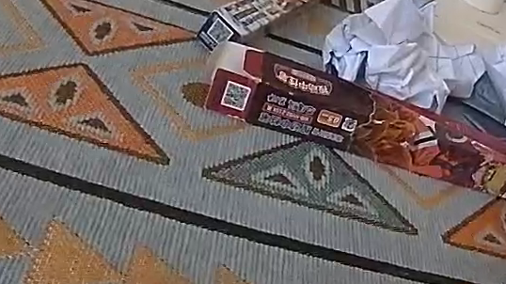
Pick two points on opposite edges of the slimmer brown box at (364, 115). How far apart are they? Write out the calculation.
True size ≈ 2.7 cm
Endpoints: (352, 152), (373, 91)
Size in the image = √((373 - 352)² + (152 - 91)²) = 65 px
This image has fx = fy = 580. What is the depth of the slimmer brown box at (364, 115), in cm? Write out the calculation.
Distance = focal length · true size / size in the image = 580 · 2.7 / 65 = 24.1 cm
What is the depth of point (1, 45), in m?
0.216
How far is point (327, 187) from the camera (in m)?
0.218
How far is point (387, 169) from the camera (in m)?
0.238
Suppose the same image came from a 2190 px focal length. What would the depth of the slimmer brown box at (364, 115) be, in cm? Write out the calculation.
Distance = focal length · true size / size in the image = 2190 · 2.7 / 65 = 91.0 cm
